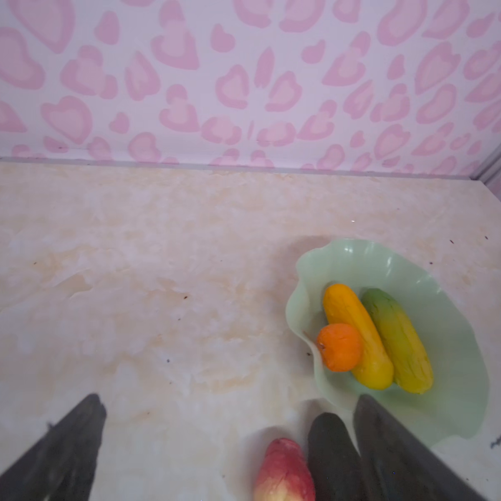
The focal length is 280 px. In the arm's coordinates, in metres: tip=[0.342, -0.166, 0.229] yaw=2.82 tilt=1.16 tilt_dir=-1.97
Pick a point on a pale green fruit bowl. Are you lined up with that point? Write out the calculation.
Pale green fruit bowl: at (443, 413)
Going straight down, the gripper lands at: (183, 466)
Error right in the image ≈ 0.257 m
Error up in the image ≈ 0.039 m
Image right, in the arm's axes = (cos(yaw), sin(yaw)) = (cos(2.82), sin(2.82)) = (-0.949, 0.316)
Image up, in the arm's axes = (-sin(yaw), cos(yaw)) = (-0.316, -0.949)
Move = error right × image right + error up × image up = 0.257 × (-0.949, 0.316) + 0.039 × (-0.316, -0.949) = (-0.256, 0.044) m
New position = tip + move = (0.342, -0.166) + (-0.256, 0.044) = (0.086, -0.122) m
Length of the move = √((-0.256)² + 0.044²) = 0.260 m
Lined up (within 0.02 m)? 0.260 ≥ 0.02, so no
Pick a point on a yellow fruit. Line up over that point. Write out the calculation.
Yellow fruit: at (343, 307)
Going straight down, the gripper lands at: (183, 466)
Error right in the image ≈ 0.178 m
Error up in the image ≈ 0.146 m
Image right, in the arm's axes = (cos(yaw), sin(yaw)) = (cos(2.82), sin(2.82)) = (-0.949, 0.316)
Image up, in the arm's axes = (-sin(yaw), cos(yaw)) = (-0.316, -0.949)
Move = error right × image right + error up × image up = 0.178 × (-0.949, 0.316) + 0.146 × (-0.316, -0.949) = (-0.215, -0.082) m
New position = tip + move = (0.342, -0.166) + (-0.215, -0.082) = (0.127, -0.248) m
Length of the move = √((-0.215)² + (-0.082)²) = 0.230 m
Lined up before the move (within 0.02 m)? 0.230 ≥ 0.02, so no
